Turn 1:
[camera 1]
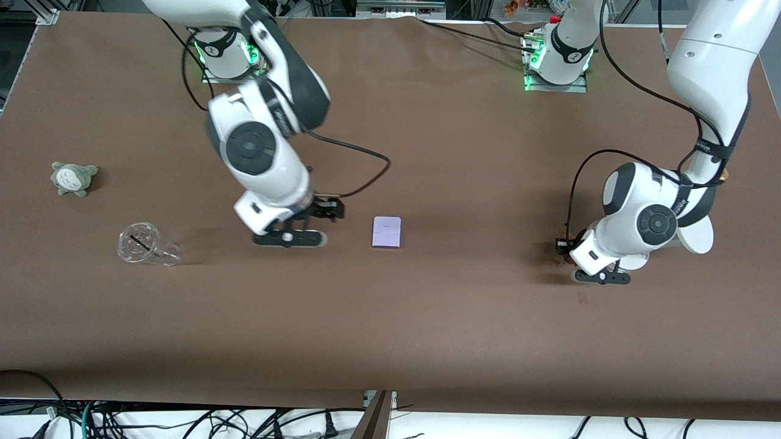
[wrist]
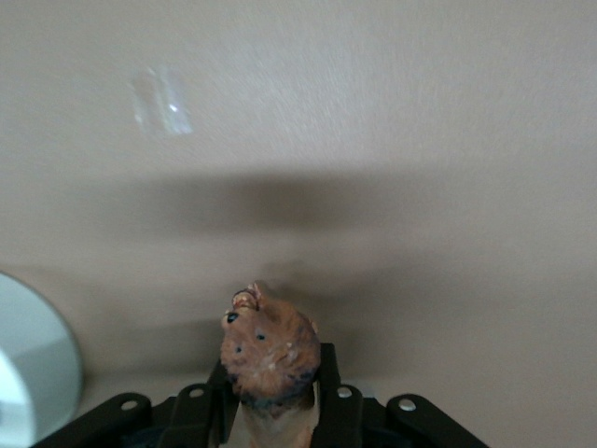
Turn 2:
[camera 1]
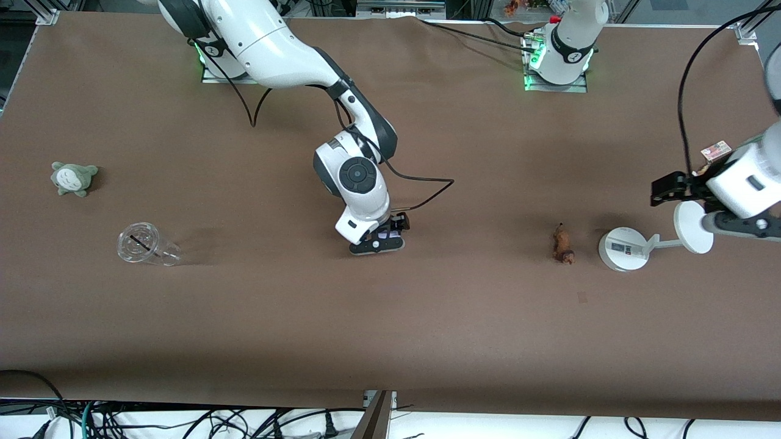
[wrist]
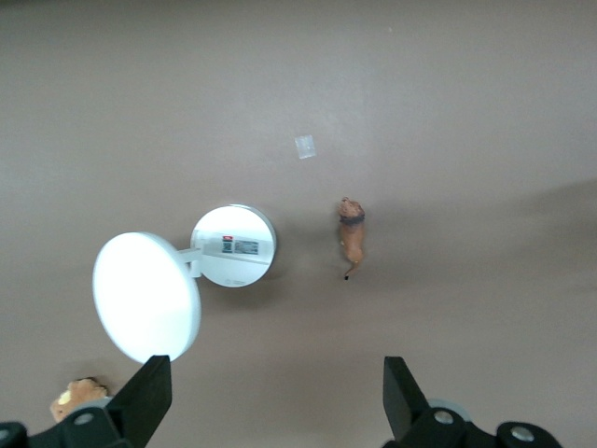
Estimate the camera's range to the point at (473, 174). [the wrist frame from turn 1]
The camera is 17.6 centimeters from the point at (473, 174).
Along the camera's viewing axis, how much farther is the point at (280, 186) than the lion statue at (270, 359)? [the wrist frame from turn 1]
The point at (280, 186) is farther by 6.1 centimeters.
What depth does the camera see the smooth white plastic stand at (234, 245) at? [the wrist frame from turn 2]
The camera is 51.8 centimeters from the smooth white plastic stand at (234, 245).
